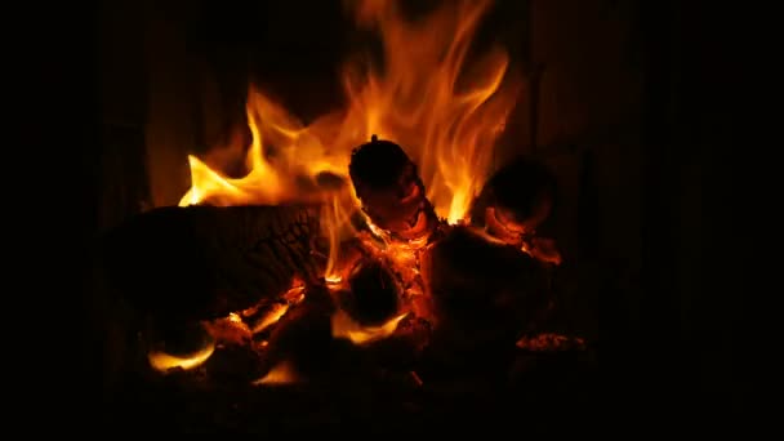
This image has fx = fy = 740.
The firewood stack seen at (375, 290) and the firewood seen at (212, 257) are 7 inches apart.
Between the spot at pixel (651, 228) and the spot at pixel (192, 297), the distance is 19 inches.
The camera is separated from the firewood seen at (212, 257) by 29 inches.
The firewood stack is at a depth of 32 inches.
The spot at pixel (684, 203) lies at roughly 28 inches from the camera.
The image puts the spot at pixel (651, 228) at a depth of 30 inches.
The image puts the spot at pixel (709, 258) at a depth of 27 inches.
